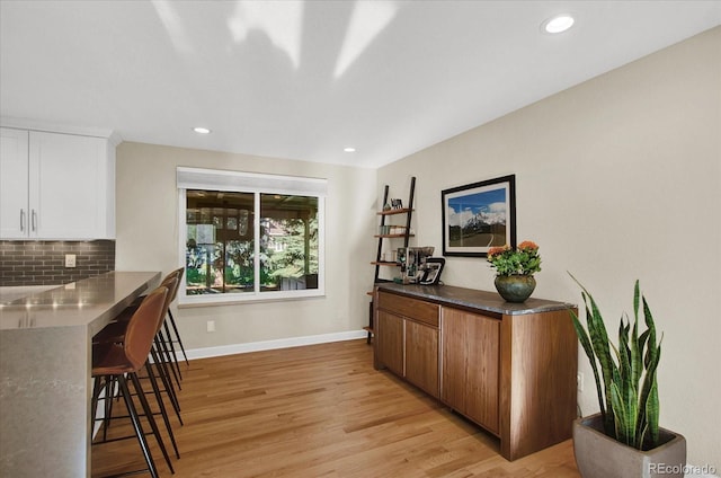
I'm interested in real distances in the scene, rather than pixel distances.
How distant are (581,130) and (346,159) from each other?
105 inches

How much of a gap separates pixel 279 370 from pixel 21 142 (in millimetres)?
3101

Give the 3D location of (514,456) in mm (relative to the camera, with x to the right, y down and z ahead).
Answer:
(908, 1280, 2127)

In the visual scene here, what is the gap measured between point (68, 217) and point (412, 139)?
3.36 meters

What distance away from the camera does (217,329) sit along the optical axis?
4.08 metres

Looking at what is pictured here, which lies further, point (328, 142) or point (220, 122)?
point (328, 142)

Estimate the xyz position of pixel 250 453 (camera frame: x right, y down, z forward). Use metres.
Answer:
(-0.67, 1.30, 2.18)

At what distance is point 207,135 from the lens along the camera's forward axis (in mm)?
3557

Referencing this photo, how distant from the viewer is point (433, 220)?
3.86 m

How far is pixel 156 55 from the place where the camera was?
2070 mm

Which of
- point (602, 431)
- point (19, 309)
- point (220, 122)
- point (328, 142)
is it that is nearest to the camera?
point (19, 309)

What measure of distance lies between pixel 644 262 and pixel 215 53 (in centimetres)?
274

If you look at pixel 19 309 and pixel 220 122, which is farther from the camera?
pixel 220 122

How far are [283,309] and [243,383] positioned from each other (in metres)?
1.27

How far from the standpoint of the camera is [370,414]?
2.69 metres

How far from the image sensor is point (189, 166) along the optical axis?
3.99 m

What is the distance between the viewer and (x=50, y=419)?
1251 millimetres

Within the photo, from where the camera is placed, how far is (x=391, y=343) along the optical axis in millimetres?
3402

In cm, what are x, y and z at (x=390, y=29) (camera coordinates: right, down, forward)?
(15, -106, 183)

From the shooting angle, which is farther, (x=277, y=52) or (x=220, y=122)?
(x=220, y=122)

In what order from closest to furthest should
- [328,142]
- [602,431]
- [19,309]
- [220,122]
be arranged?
1. [19,309]
2. [602,431]
3. [220,122]
4. [328,142]

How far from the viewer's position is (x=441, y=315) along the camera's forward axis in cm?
274

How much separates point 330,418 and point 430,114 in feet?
8.18
